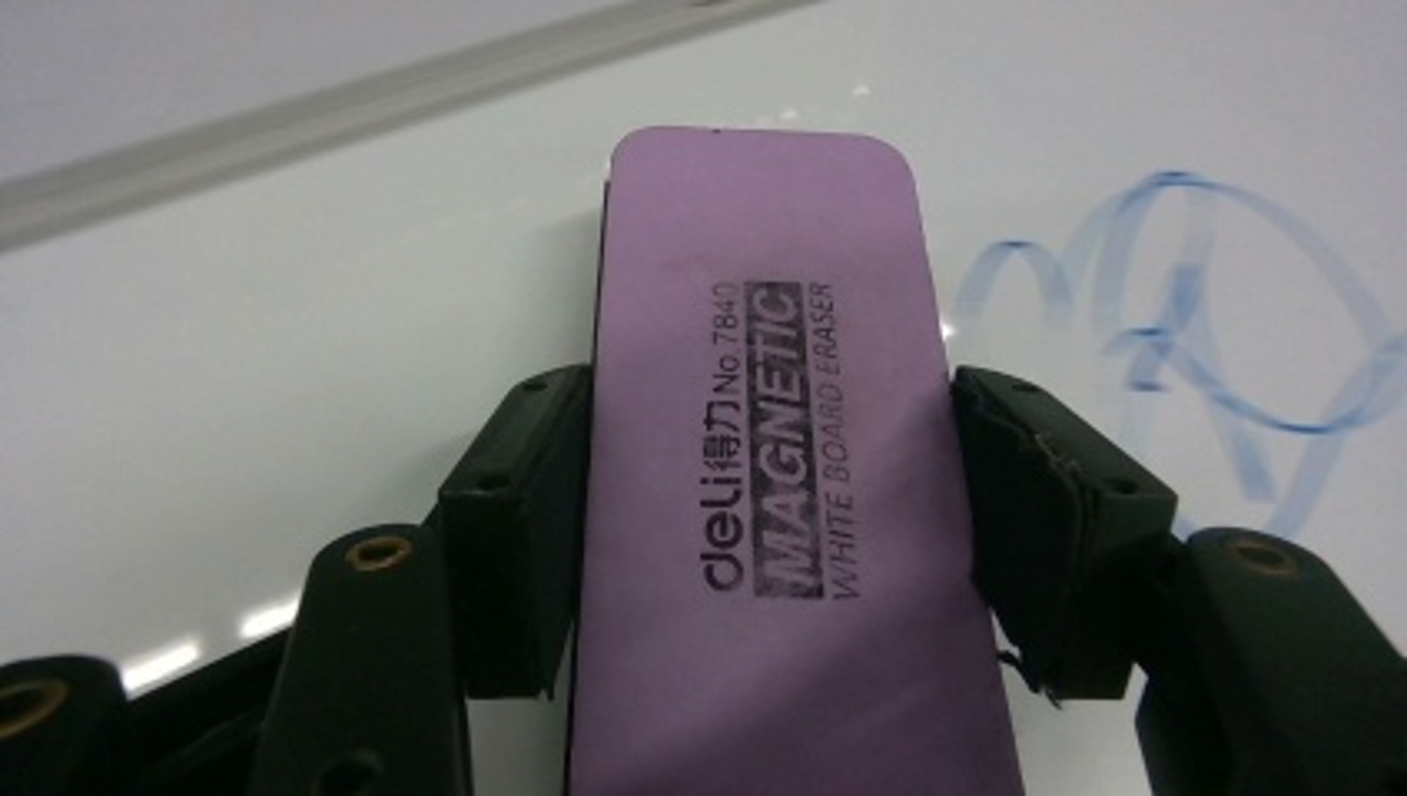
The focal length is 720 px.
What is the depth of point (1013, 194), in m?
0.156
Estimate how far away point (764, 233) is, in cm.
10.2
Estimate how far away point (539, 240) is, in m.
0.146
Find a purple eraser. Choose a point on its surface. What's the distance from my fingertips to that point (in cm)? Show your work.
Where the fingertips would meet: at (765, 446), depth ≈ 11.4 cm
Purple eraser: at (788, 674), depth ≈ 7.8 cm
Ahead = object depth - fingertip depth = 7.8 - 11.4 = -3.6 cm
Right of the fingertips ≈ 0.0 cm
Down from the fingertips ≈ 2.2 cm
Total distance = √(ahead² + right² + down²) = √((-3.6)² + 0.0² + 2.2²) = 4.2 cm
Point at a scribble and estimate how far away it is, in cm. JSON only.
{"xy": [1176, 343], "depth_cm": 14.1}
